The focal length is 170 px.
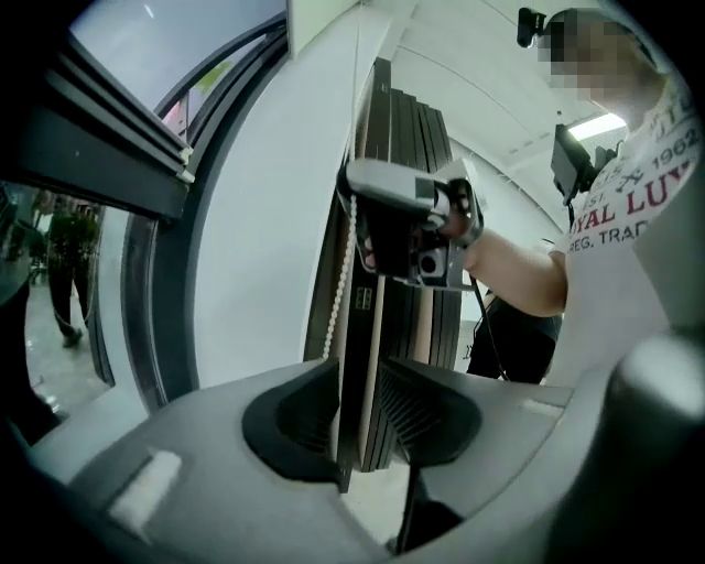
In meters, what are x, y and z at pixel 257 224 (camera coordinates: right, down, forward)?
(-0.188, -0.106, 0.287)

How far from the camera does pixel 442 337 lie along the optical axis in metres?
0.547

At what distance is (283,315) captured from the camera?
307 millimetres

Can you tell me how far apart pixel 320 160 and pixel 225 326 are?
395 millimetres

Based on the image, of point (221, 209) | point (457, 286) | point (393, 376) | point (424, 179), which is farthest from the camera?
point (221, 209)

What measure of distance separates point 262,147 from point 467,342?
5.141ft

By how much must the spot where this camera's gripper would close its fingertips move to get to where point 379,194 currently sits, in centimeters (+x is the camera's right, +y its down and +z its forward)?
(1.1, -11.8, 0.8)

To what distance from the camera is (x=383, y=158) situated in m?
0.373

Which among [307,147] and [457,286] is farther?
[307,147]

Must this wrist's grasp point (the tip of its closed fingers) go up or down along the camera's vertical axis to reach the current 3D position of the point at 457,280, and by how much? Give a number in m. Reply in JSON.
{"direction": "up", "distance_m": 0.052}

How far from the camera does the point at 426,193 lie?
12.5cm

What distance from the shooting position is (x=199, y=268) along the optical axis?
0.268 metres

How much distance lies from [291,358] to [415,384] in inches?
12.57

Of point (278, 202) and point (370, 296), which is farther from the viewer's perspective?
point (370, 296)

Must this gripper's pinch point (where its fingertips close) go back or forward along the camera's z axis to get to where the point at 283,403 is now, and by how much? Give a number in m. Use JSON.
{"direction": "back", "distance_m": 0.058}

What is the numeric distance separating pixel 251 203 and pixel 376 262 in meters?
0.281

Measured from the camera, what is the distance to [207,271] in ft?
0.895

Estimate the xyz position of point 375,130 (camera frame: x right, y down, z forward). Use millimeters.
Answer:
(56, -405, 362)

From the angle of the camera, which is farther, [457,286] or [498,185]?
[498,185]

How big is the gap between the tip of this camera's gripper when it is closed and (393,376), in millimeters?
32

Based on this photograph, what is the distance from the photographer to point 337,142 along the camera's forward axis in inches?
11.82

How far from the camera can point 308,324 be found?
0.329 metres

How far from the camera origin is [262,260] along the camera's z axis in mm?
293

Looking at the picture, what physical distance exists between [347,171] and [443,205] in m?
0.096

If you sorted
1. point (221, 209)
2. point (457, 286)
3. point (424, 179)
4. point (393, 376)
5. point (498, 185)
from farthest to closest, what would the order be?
point (498, 185), point (221, 209), point (457, 286), point (424, 179), point (393, 376)

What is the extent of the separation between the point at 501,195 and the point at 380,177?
272.6cm

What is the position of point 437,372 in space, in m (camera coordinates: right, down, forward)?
(0.037, 0.042, 0.065)
